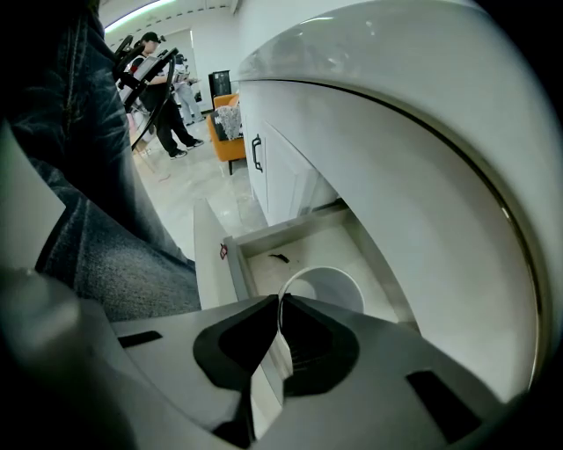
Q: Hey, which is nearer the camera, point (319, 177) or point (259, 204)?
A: Point (319, 177).
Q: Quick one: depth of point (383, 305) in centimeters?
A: 18.5 cm.
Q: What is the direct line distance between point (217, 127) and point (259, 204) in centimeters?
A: 65.7 cm.
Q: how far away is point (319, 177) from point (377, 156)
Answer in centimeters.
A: 10.0 cm.
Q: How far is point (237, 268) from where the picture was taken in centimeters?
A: 14.4 cm.
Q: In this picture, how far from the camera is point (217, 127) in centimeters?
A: 74.7 cm.
